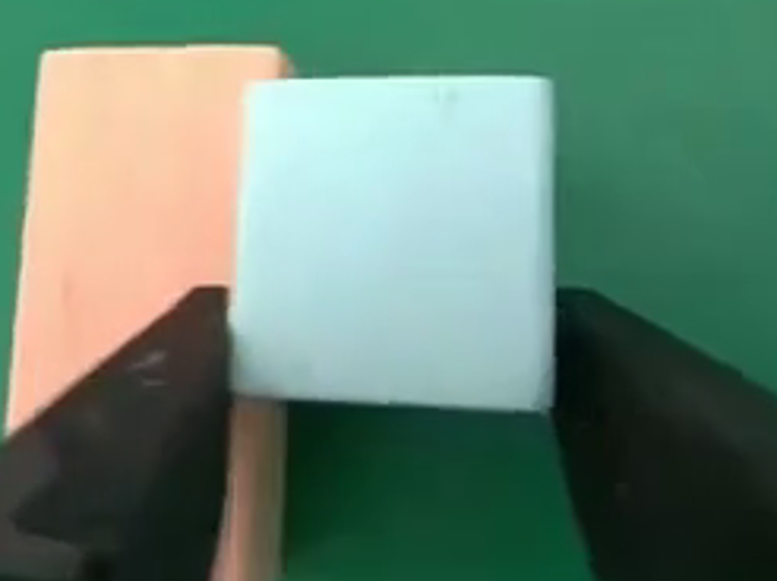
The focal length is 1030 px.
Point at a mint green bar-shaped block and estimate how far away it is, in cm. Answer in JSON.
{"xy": [396, 168], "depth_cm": 9.5}
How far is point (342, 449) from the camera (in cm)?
11.5
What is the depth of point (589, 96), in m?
0.12
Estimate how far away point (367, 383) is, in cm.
9.2
